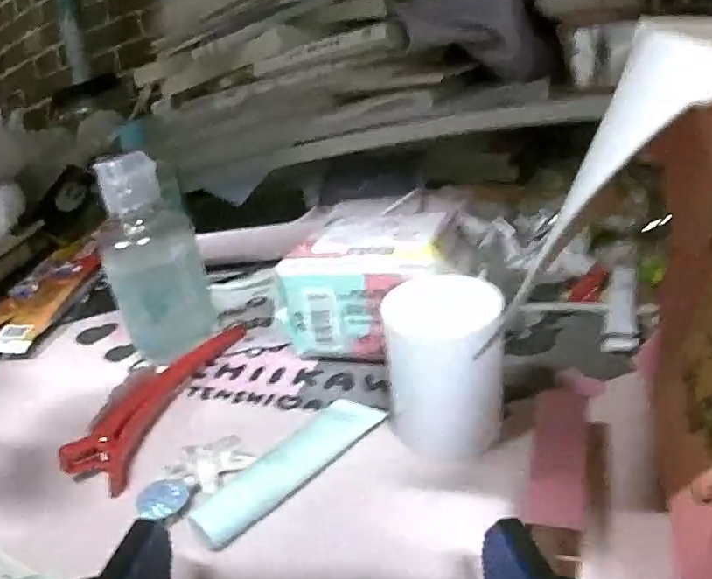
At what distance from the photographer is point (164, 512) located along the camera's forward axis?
0.523 feet

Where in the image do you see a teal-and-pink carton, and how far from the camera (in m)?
(354,295), 0.220 m

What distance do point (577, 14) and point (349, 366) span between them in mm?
297

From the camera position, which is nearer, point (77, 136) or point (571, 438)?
point (571, 438)

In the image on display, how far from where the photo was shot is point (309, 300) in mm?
228

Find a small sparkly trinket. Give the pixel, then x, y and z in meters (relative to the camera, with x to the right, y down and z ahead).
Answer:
(163,500), at (-0.066, 0.070, 0.164)

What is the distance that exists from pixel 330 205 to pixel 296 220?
3.2 centimetres

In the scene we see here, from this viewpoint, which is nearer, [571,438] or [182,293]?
[571,438]

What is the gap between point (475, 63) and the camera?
1.288ft

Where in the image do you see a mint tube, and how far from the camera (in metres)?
[286, 475], 0.168 metres

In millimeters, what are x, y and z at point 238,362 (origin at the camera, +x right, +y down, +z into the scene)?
(-57, 35, 254)

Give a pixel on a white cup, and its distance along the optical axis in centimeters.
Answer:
(442, 378), 16.4 centimeters

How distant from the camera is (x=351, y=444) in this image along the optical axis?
7.50 inches

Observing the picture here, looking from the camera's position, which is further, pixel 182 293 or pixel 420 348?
pixel 182 293

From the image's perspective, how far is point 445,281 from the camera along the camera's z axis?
0.183 meters

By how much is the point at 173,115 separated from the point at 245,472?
39.7 centimetres

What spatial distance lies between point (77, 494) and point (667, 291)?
0.250 m

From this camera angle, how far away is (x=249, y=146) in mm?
384

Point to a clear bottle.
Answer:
(153, 268)

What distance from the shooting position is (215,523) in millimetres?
148

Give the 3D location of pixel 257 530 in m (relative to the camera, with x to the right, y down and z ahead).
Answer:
(-0.032, 0.077, 0.159)

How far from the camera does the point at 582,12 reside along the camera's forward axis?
1.047ft

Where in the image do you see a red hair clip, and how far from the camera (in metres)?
(146, 404), 0.210 metres
